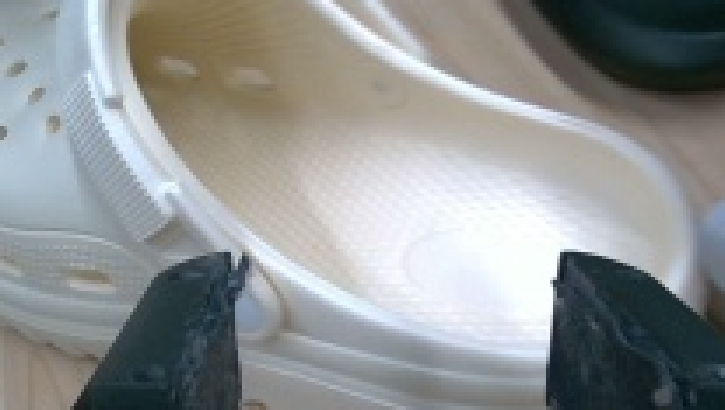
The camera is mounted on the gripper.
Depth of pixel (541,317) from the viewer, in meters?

0.181 meters

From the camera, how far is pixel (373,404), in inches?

7.0 inches

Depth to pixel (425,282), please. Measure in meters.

0.197 meters

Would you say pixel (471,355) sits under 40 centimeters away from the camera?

yes

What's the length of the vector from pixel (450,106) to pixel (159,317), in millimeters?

134 millimeters

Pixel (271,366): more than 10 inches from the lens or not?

no

